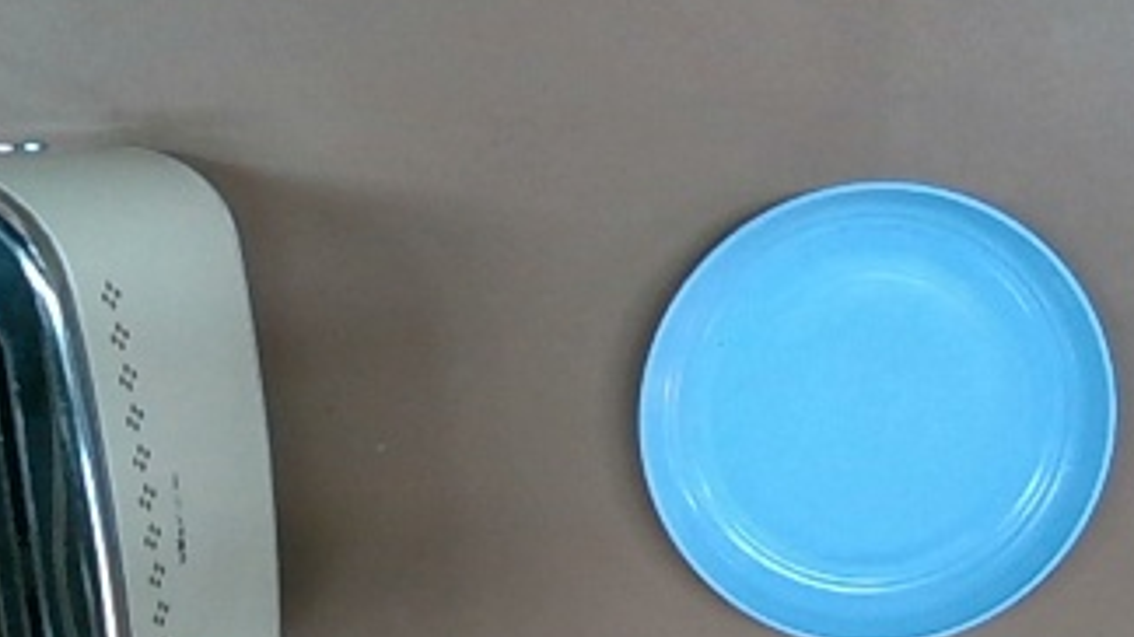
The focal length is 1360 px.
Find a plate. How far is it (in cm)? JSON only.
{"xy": [880, 390], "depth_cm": 57.9}
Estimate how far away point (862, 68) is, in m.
0.560
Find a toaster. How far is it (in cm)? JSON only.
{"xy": [1, 330], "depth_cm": 39.0}
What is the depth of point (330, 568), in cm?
59.4
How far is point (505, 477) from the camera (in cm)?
58.8
